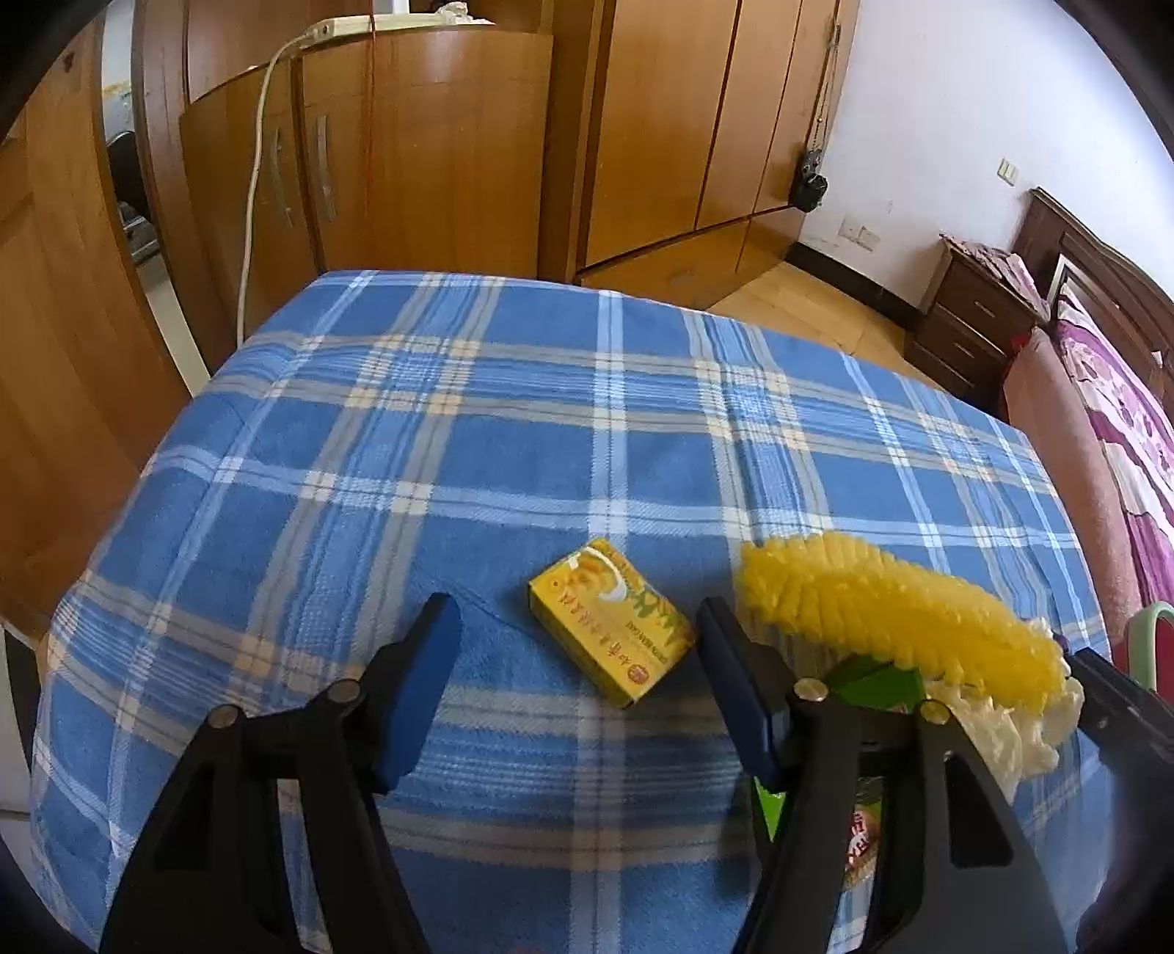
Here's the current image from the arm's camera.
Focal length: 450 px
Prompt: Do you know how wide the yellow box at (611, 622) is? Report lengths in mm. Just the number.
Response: 29

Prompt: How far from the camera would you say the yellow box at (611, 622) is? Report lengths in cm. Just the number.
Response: 11.3

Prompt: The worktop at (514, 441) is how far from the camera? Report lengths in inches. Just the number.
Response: 6.6

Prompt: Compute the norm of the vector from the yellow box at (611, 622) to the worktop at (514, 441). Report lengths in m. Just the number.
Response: 0.082

